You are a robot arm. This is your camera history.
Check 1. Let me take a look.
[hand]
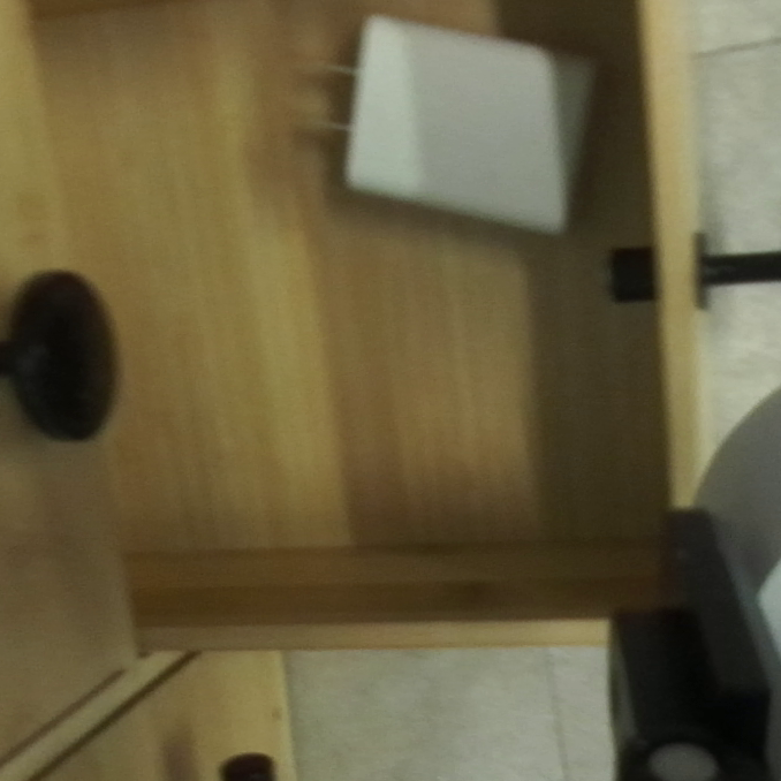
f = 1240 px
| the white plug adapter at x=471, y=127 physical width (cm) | 5.2 |
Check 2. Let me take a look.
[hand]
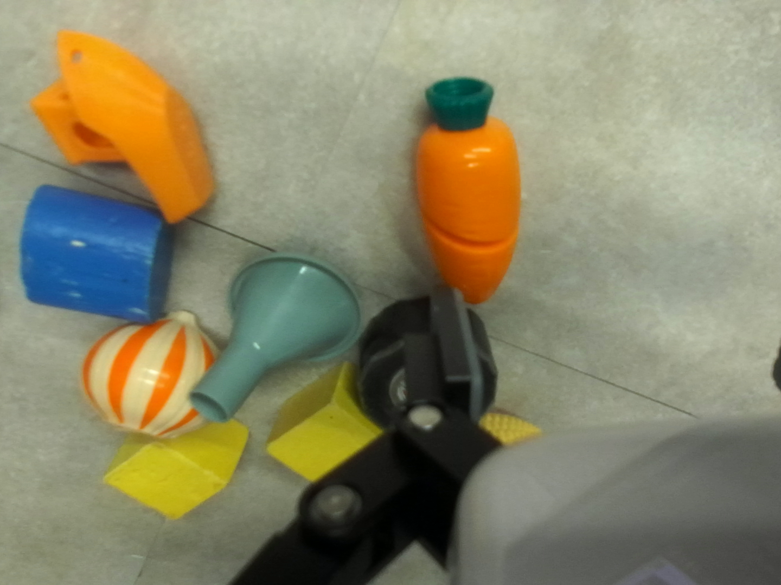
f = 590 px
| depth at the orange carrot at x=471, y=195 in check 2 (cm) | 18.3 |
